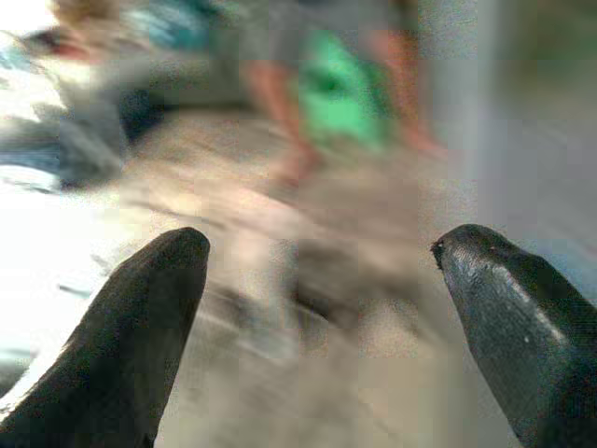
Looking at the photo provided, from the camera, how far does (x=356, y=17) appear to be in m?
1.08

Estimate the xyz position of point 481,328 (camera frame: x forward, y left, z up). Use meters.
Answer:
(0.080, -0.039, -0.023)

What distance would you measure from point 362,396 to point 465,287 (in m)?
0.89

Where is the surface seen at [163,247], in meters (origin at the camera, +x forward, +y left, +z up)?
(0.083, 0.030, -0.006)

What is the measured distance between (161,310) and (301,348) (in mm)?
938

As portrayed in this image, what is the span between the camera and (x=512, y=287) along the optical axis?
7.1cm

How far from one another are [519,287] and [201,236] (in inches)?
2.89

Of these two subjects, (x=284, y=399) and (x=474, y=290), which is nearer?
(x=474, y=290)

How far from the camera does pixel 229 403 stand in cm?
92.0

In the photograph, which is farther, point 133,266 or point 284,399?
point 284,399

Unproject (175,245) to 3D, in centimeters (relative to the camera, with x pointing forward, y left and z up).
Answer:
(8.7, 2.9, -0.6)

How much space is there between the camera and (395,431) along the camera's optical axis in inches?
32.40

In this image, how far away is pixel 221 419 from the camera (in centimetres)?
90.2

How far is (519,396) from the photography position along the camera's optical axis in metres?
0.07

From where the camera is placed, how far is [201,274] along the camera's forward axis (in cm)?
9.9

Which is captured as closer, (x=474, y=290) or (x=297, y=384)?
(x=474, y=290)

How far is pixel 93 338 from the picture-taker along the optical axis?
60 mm

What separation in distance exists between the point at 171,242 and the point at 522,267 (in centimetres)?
7.4

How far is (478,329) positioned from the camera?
0.08 metres

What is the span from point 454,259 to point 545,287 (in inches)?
0.96
